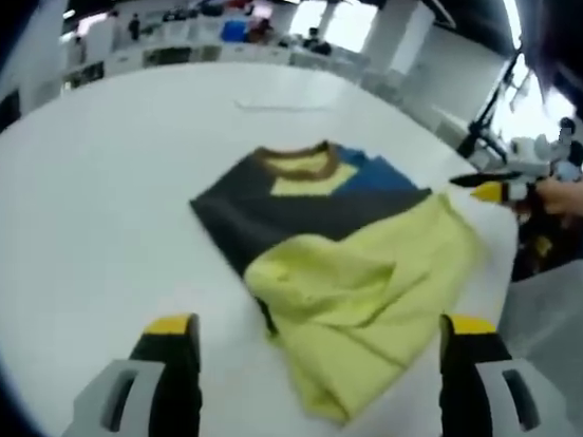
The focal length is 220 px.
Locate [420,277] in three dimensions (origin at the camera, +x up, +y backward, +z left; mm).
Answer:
(-59, -194, -129)

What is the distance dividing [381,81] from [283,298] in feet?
12.619

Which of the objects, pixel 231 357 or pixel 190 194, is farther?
pixel 190 194

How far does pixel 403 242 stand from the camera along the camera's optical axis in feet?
0.760

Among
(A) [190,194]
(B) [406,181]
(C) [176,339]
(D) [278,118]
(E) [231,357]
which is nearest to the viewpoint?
(C) [176,339]

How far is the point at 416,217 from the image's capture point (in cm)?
26.9

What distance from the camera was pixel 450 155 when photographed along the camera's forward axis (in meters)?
0.595

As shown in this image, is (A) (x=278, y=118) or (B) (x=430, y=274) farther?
(A) (x=278, y=118)

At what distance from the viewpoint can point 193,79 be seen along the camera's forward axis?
0.525 metres

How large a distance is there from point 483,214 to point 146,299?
59.8cm

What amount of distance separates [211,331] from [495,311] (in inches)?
13.59

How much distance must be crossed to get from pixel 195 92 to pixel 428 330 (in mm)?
618

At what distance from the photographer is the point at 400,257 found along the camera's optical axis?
21.3cm

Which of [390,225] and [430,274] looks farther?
[390,225]

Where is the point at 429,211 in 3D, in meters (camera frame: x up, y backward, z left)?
(0.011, -0.284, -0.200)

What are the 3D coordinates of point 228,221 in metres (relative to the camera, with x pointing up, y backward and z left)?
(-0.002, -0.203, 0.058)

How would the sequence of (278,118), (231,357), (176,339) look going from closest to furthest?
1. (176,339)
2. (231,357)
3. (278,118)

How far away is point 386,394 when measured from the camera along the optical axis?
0.406 feet

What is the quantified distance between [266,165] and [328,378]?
0.790ft

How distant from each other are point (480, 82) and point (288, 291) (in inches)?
188.65

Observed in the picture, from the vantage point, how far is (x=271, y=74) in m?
0.707

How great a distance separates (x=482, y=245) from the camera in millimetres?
288

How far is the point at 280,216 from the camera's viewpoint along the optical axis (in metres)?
0.226
